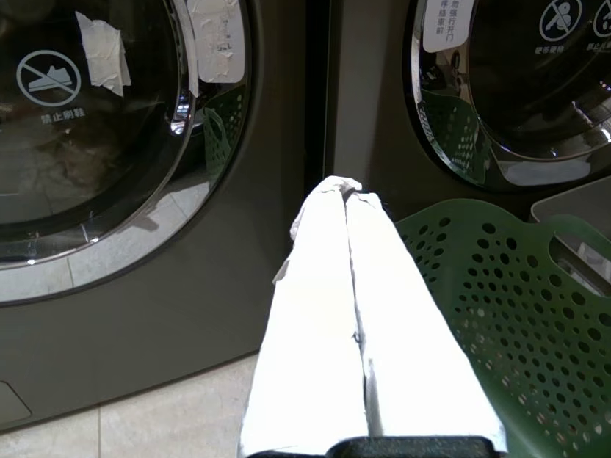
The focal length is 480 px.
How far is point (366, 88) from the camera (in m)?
0.537
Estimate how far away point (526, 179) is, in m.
0.680
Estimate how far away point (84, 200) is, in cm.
54.2
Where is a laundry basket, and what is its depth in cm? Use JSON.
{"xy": [595, 381], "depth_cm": 60.3}
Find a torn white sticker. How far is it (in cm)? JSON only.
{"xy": [213, 3], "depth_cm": 42.0}
